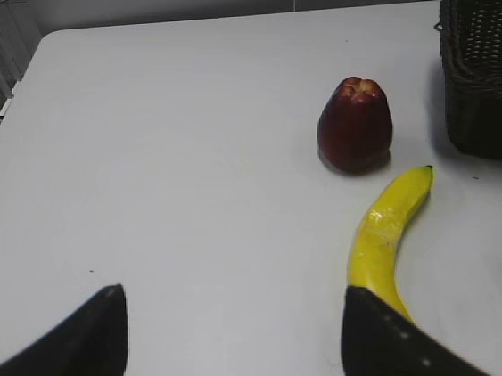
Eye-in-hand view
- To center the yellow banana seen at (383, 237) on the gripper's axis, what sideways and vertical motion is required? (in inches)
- 4.8 in to the right, 3.0 in down.
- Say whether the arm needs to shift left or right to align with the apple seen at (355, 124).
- Right.
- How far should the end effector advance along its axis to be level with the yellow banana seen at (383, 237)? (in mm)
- Approx. 217 mm.
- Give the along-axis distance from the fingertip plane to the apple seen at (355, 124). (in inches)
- Approx. 12.0 in.
